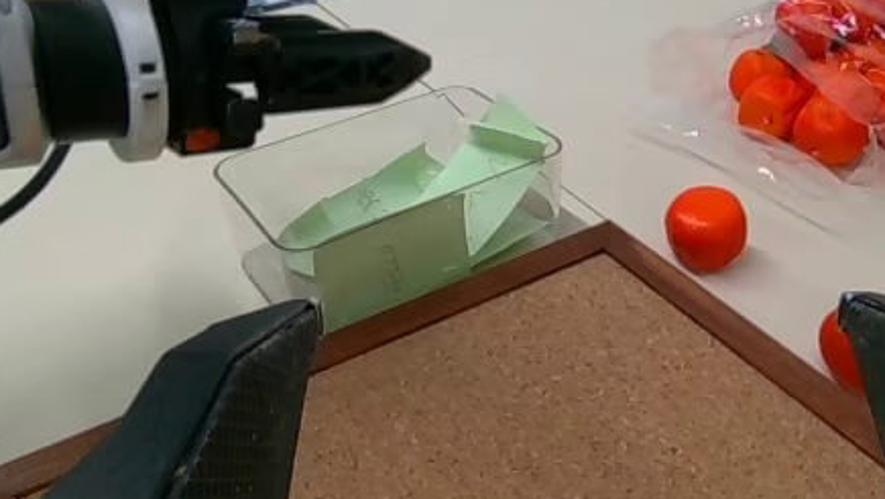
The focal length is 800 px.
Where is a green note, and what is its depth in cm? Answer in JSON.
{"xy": [387, 261], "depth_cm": 35.5}
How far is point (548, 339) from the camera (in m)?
0.338
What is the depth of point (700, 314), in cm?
34.6
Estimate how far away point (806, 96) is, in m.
0.480
